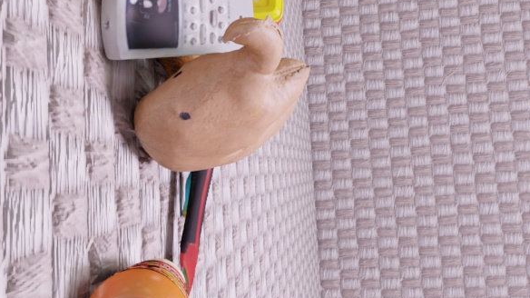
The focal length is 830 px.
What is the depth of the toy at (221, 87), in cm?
63.0
